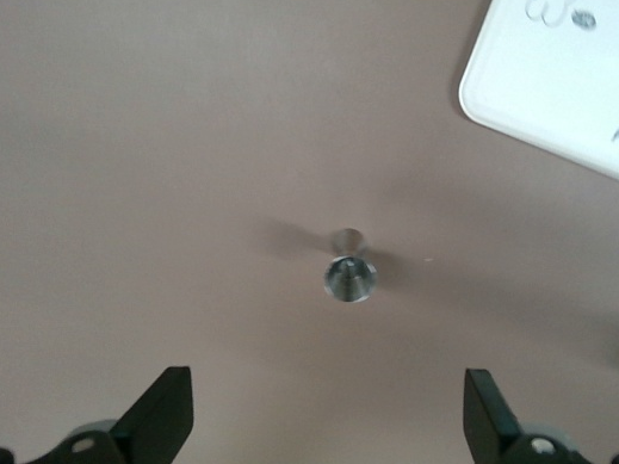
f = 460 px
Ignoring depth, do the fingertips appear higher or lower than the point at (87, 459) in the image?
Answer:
Higher.
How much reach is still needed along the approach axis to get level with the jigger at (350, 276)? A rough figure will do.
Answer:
0.28 metres.
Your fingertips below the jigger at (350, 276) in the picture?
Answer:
Yes.
